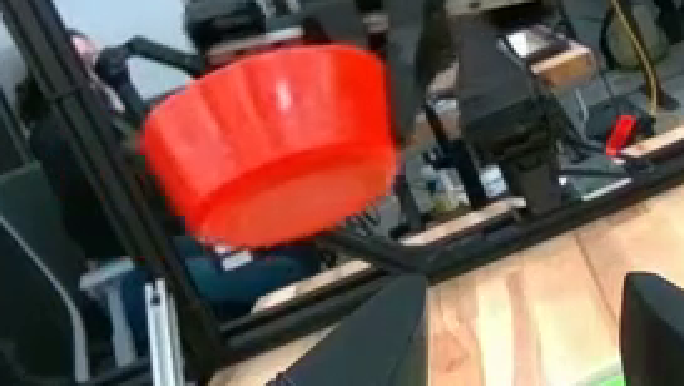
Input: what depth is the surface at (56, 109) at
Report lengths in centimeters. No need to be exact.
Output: 76cm
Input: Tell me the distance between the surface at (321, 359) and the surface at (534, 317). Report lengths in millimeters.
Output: 557mm
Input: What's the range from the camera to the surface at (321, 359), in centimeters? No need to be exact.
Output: 8cm
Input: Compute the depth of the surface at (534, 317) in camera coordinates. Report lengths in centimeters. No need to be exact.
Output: 61cm
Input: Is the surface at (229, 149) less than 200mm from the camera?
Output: no
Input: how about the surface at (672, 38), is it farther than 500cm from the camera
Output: no
